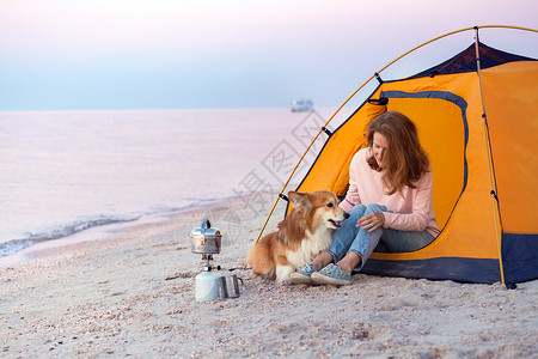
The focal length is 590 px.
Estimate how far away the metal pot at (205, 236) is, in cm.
397.7
